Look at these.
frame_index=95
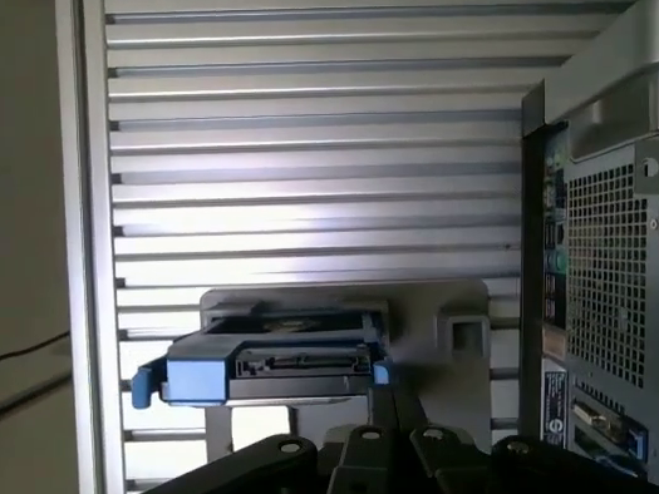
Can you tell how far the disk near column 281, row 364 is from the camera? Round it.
~23 cm.
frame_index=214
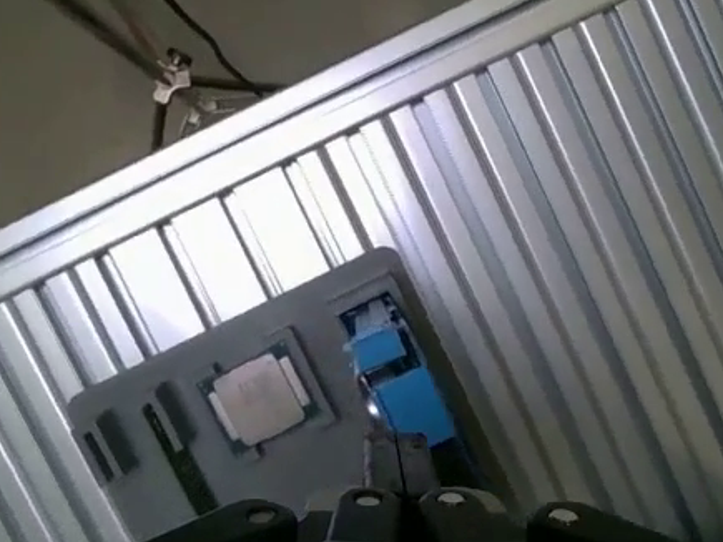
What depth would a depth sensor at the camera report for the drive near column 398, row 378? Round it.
~22 cm.
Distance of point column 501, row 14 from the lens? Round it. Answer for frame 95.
~37 cm.
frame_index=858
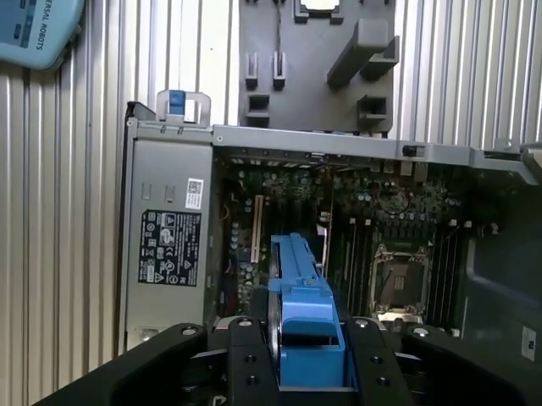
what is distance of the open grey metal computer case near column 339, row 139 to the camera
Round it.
~28 cm.
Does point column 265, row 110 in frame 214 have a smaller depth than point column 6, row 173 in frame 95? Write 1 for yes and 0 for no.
1
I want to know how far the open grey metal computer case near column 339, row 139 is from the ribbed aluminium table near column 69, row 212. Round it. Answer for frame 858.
~37 cm.
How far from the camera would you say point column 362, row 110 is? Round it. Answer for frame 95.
~38 cm.
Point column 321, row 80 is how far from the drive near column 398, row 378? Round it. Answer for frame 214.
~21 cm.
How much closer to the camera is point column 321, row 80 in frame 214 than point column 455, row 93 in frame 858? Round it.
10 cm.
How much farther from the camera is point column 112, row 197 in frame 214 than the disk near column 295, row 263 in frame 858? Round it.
19 cm.
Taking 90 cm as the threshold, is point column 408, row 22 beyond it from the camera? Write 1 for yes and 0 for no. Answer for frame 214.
1
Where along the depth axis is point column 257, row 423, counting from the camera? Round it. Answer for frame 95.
~36 cm.
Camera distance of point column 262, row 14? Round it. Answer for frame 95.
~38 cm.
